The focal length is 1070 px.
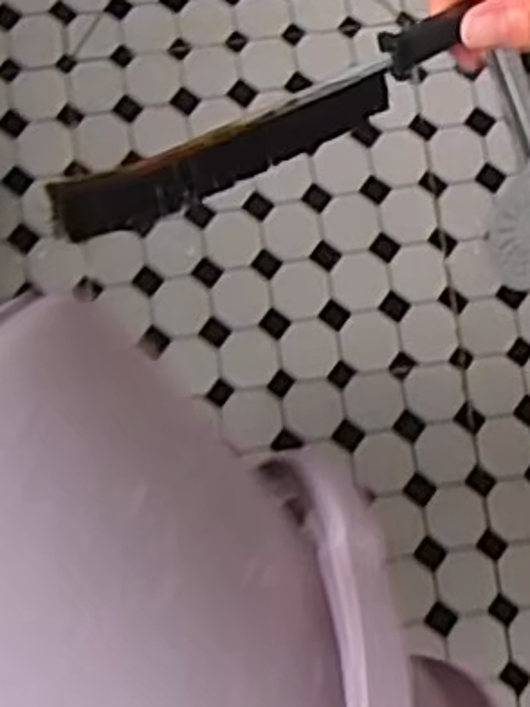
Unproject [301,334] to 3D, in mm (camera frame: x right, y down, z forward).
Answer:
(31, -17, 895)

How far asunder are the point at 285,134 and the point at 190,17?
24.13 inches

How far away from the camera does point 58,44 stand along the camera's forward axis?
91.7cm

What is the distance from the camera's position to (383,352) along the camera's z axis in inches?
35.26

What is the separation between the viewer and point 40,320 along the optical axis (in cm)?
38.6

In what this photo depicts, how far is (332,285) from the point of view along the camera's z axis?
0.900 m

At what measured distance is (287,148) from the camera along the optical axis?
0.357 metres

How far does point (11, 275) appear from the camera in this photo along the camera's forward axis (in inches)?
35.14

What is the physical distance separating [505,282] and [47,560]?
608 mm

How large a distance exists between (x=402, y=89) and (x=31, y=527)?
2.225 ft

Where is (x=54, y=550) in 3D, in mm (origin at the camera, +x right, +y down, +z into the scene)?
(-65, 60, 344)

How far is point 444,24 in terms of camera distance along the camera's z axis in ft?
1.172

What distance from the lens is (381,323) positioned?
896 millimetres

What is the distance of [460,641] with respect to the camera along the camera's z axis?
2.899 feet

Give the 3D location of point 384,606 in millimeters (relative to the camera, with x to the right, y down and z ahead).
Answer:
(41, 84, 373)
